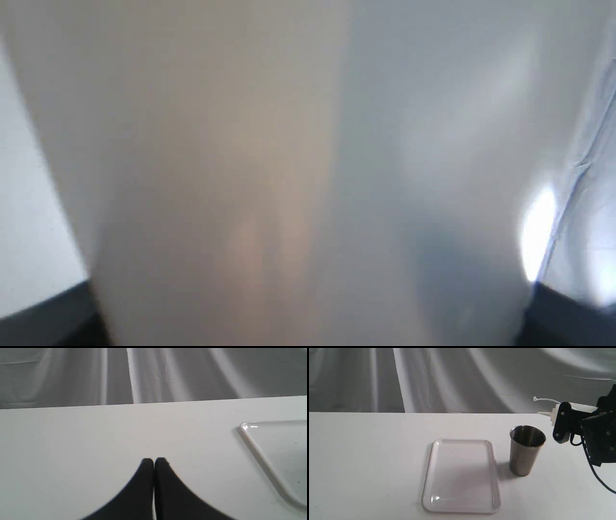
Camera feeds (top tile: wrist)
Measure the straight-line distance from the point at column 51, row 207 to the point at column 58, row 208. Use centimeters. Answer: about 0.4 cm
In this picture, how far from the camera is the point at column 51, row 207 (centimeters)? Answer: about 25.7 cm
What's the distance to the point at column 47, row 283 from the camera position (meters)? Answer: about 0.271 m
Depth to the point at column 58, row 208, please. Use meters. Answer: about 0.260 m
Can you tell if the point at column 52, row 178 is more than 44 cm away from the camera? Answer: no
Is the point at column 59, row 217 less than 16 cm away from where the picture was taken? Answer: no
